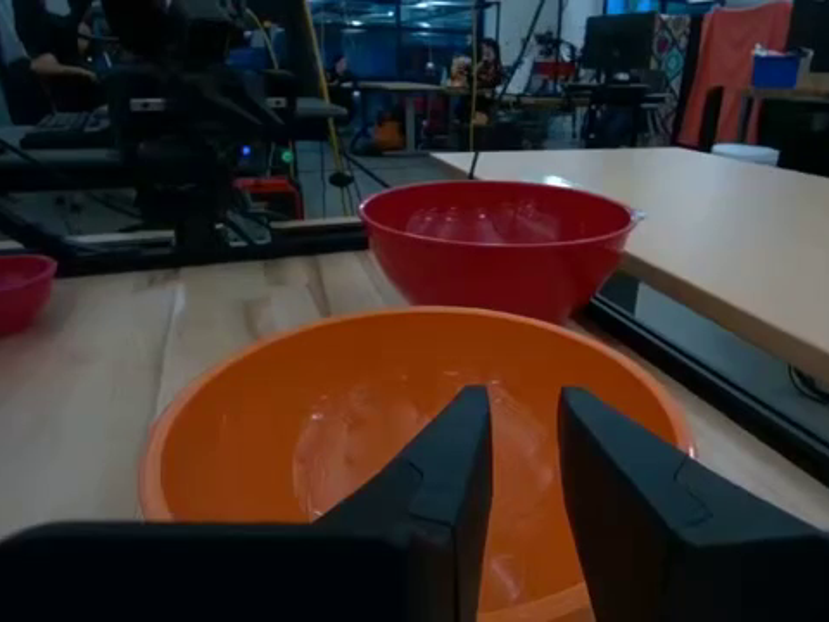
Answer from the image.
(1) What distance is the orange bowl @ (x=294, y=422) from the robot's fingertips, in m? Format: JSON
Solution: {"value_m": 0.218}
